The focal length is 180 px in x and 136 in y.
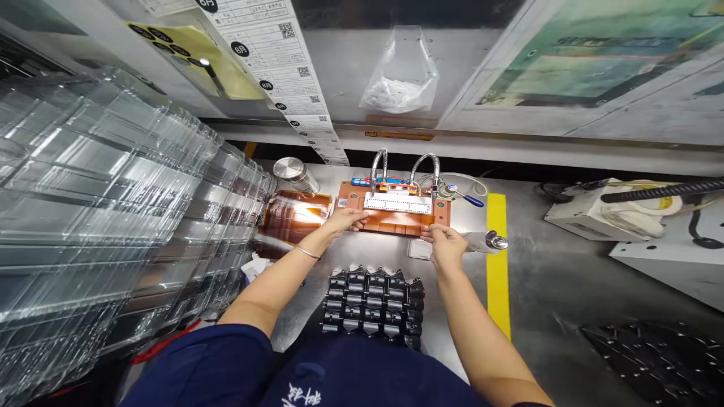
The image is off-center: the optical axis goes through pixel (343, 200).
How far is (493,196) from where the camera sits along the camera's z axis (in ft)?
1.78

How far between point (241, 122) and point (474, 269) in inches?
31.32

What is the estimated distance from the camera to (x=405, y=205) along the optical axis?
0.45 meters

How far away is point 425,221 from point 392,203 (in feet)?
0.34

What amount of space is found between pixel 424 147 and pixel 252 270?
62.7 centimetres

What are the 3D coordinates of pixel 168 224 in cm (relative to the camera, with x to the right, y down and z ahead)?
(-27.1, 4.9, 27.6)

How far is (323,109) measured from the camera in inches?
12.56

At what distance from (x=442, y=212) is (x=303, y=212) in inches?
15.91

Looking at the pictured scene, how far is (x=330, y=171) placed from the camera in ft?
2.06

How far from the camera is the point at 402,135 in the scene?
0.38m

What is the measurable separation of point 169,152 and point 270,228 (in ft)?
1.15

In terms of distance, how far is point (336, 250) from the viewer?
26.31 inches

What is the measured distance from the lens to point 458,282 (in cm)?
32.6

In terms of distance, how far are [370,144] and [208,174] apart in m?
0.37

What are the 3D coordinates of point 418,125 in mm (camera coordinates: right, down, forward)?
(141, -185, 333)

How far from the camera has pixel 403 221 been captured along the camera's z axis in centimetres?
40.2

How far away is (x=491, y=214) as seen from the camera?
1.752 feet

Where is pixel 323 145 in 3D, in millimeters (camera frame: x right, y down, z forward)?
(-54, -200, 491)
